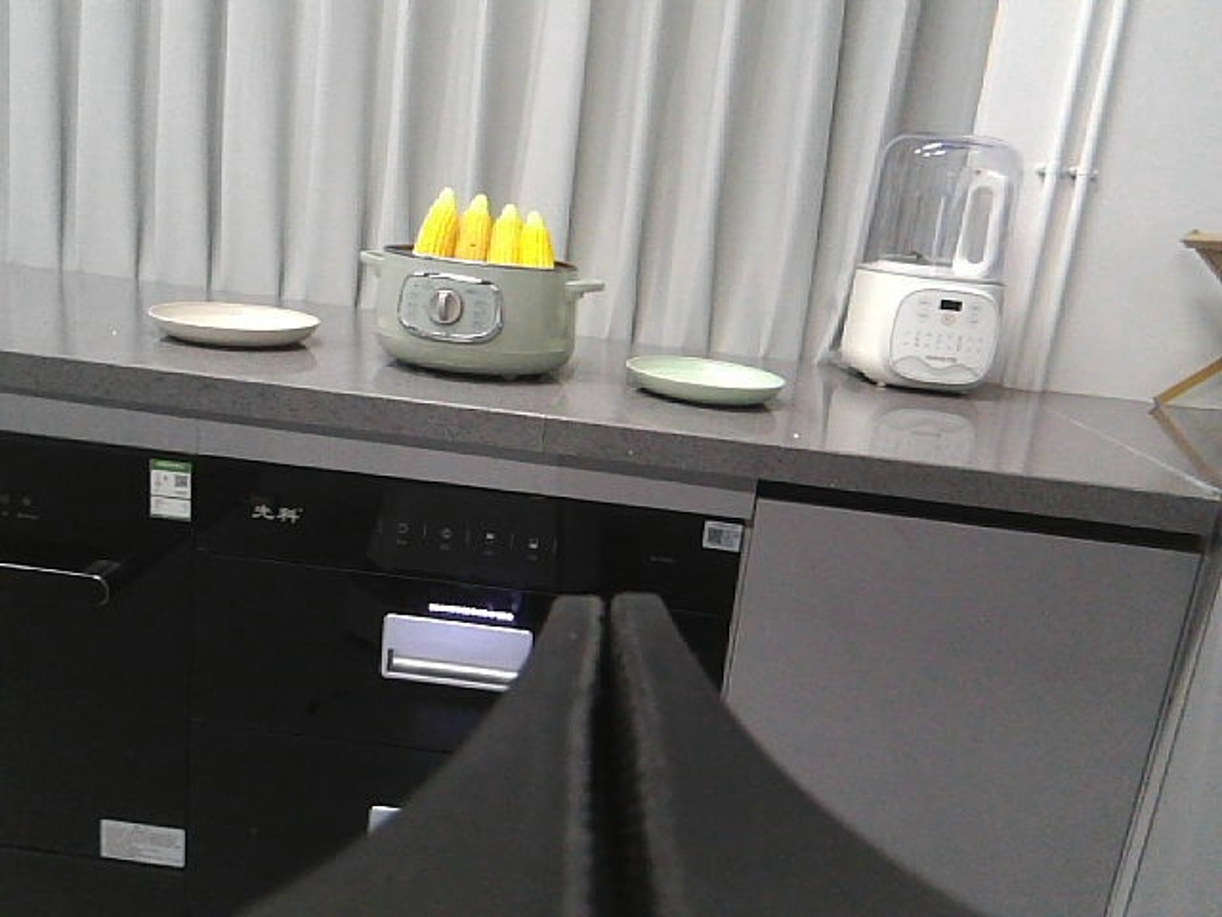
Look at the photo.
Estimate the true distance between the pot at (461, 316) and the corn at (506, 230). Give it in centimetres. Just the number. 22.9
How long do you think the white blender is? Give it in centimetres. Just the number. 35.7
Find which of the white blender and the pot lies farther from the camera. white blender
How broad is the white blender? Give it in centimetres. Just the number. 20.7
camera to the corn at (506, 230) distance pls
Give it in centimetres. Just the number. 123.9
